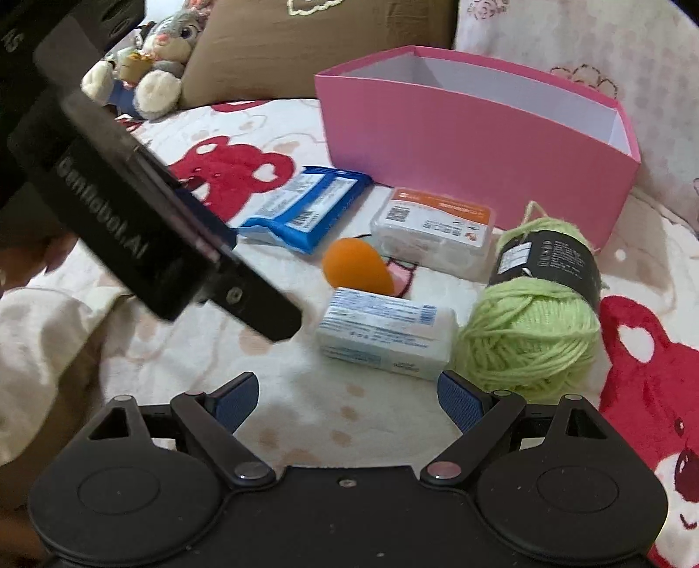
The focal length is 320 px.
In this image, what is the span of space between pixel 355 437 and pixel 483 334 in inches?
3.38

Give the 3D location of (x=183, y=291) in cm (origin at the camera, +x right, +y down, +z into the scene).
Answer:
(-3.9, -0.3, 7.1)

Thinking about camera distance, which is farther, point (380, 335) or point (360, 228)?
point (360, 228)

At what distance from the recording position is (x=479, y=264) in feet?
0.709

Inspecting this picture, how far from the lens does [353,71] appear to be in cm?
28.3

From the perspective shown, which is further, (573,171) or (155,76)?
(155,76)

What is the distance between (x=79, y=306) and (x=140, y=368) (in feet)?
0.278

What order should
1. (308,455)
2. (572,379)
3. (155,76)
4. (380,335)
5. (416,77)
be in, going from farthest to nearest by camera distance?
(155,76) > (416,77) > (380,335) > (308,455) > (572,379)

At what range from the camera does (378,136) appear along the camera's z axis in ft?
0.867

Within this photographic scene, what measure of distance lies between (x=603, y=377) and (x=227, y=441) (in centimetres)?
21.8

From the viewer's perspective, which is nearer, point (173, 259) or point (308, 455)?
point (173, 259)

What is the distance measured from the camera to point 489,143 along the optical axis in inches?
8.01

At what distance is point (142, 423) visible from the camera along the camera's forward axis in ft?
0.219

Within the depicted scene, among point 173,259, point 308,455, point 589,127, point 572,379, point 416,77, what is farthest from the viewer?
point 416,77

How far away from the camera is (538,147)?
17.9 centimetres

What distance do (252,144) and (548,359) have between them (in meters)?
0.438

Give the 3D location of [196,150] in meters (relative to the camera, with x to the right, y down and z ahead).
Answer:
(-0.237, -0.242, 0.434)

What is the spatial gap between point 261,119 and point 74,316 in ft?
1.384

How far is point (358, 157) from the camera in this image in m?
0.298

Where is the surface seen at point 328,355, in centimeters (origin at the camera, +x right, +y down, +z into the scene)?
(-1.1, 3.2, 19.9)

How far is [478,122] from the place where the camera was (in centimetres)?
19.7

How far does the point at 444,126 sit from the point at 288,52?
40.6cm

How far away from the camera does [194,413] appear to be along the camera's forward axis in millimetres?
74
